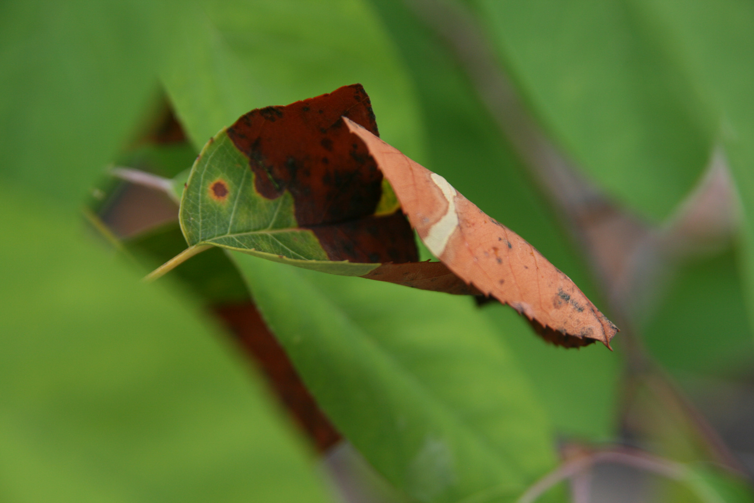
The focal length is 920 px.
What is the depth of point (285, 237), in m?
0.107
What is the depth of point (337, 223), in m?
0.112
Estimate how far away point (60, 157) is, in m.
0.121
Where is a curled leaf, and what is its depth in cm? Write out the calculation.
Position in the image: (359, 215)
Edge pixels: (204, 152), (615, 329)
Size in the image = √((615 - 204)² + (329 - 152)²) = 447 px
Actual size ≈ 5.1 cm
Depth = focal length · actual size / size in the image = 920 · 5.1 / 447 = 10.5 cm
